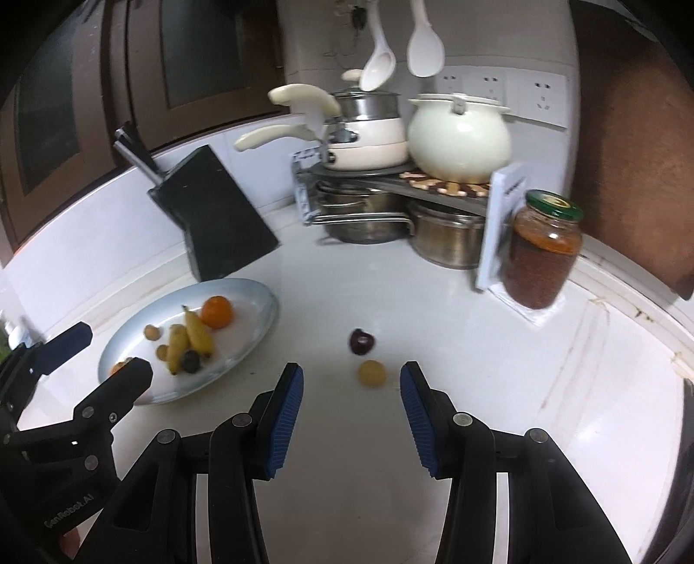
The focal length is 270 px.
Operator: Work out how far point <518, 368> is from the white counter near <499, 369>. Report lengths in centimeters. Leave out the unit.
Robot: 2.4
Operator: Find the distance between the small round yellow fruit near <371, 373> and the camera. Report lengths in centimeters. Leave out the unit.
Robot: 24.8
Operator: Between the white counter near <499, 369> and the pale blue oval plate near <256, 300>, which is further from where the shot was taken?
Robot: pale blue oval plate
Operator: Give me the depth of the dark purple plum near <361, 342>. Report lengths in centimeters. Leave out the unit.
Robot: 27.9
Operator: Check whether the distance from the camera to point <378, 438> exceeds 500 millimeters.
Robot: no
